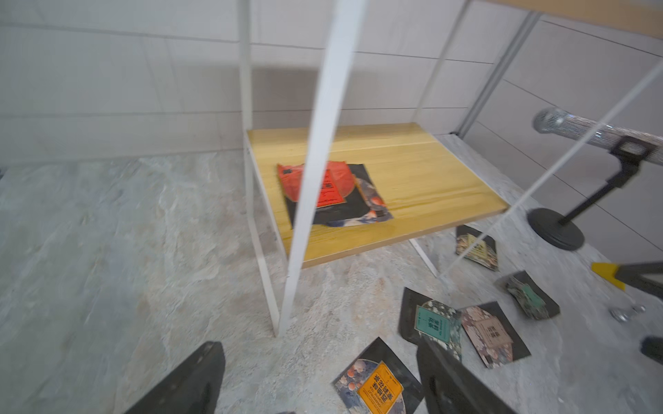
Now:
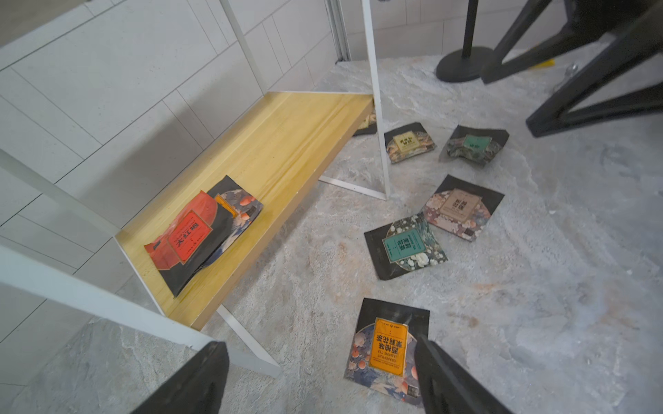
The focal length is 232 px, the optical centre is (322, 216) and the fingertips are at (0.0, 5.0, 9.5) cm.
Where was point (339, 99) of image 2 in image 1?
[479, 184]
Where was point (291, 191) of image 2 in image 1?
[416, 225]
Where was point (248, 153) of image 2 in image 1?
[385, 160]
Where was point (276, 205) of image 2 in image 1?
[399, 225]
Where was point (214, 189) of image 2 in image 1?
[350, 167]
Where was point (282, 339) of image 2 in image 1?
[295, 312]
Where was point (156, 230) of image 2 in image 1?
[287, 158]
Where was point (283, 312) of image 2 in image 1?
[307, 291]
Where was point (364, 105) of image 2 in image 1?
[497, 207]
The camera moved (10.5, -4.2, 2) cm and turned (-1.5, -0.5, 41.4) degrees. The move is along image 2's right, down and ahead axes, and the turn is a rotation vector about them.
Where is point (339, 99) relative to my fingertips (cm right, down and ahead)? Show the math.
Same point in image 1: (479, 184)
Lens distortion: small
Without the rotation = (479, 184) rotated by (1.5, 0.5, -41.4) degrees = (420, 80)
Shift in x = 420 − 339 = 81 px
Pixels from centre = 420 − 322 = 98 px
Depth = (focal length × move right − pixels from centre × move ahead) ÷ shift = (232 × 10.5 − 98 × 2) ÷ 81 = (2436 − 196) ÷ 81 = 2240 ÷ 81 = 27.7 cm
Right of the camera ≈ 2.0 cm
Down from the camera ≈ -13.1 cm
Offset = (right, down, depth) − fingertips = (2.0, -13.1, 27.7) − (0.0, 5.0, 9.5) = (2.0, -18.1, 18.2) cm
Between the fingers? no
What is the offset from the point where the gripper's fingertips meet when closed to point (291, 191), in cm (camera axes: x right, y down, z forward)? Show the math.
Same point in image 1: (416, 225)
Lens distortion: small
Without the rotation = (416, 225) rotated by (1.5, 0.5, -41.4) degrees = (399, 154)
Shift in x = 399 − 291 = 108 px
Pixels from centre = 399 − 322 = 77 px
Depth = (focal length × move right − pixels from centre × move ahead) ÷ shift = (232 × 10.5 − 77 × 2) ÷ 108 = (2436 − 154) ÷ 108 = 2282 ÷ 108 = 21.1 cm
Right of the camera = (x − centre x) × depth ÷ focal length = (291 − 322) × 21.1 ÷ 232 = -2.8 cm
Down from the camera = (y − centre y) × depth ÷ focal length = (191 − 216) × 21.1 ÷ 232 = -2.3 cm
Offset = (right, down, depth) − fingertips = (-2.8, -2.3, 21.1) − (0.0, 5.0, 9.5) = (-2.8, -7.3, 11.6) cm
Between the fingers? no
